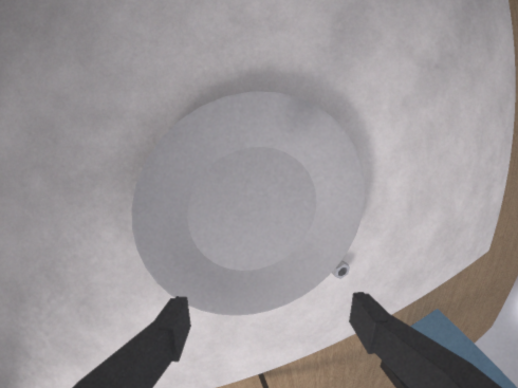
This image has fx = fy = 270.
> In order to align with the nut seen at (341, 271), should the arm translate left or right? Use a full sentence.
The lateral correction needed for the nut seen at (341, 271) is to the right.
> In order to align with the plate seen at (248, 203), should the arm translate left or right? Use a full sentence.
The lateral correction needed for the plate seen at (248, 203) is to the left.
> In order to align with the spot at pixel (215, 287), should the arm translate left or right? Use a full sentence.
The lateral correction needed for the spot at pixel (215, 287) is to the left.
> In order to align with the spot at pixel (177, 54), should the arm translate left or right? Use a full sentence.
The lateral correction needed for the spot at pixel (177, 54) is to the left.
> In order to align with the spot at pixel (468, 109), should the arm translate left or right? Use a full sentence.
The lateral correction needed for the spot at pixel (468, 109) is to the right.
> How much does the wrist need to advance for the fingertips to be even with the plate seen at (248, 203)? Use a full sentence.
Only counting the approach direction, the plate seen at (248, 203) is forward of the fingertip plane by 0.110 meters.
